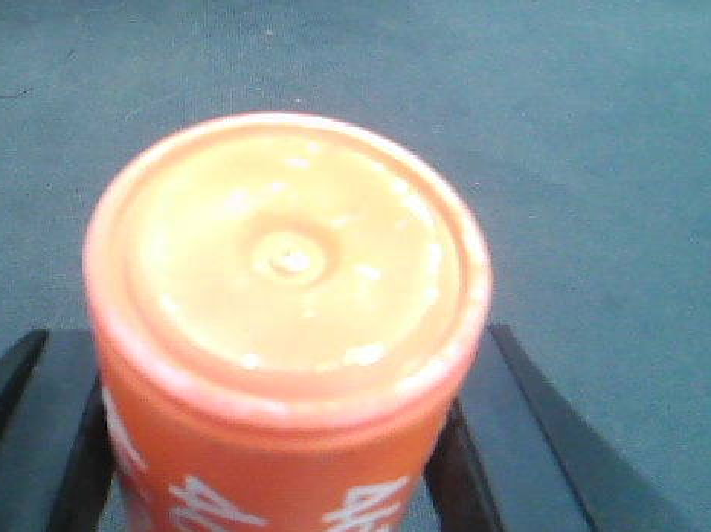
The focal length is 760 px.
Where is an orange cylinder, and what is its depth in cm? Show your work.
Position in the image: (289, 275)
Opposite edges: (95, 336), (478, 336)
Apparent size = 478 - 95 = 383 px
True size ≈ 4.4 cm
Distance from the camera = focal length * true size / apparent size = 760 * 4.4 / 383 = 8.7 cm
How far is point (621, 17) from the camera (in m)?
0.787
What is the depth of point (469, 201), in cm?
56.9
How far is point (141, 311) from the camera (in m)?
0.086
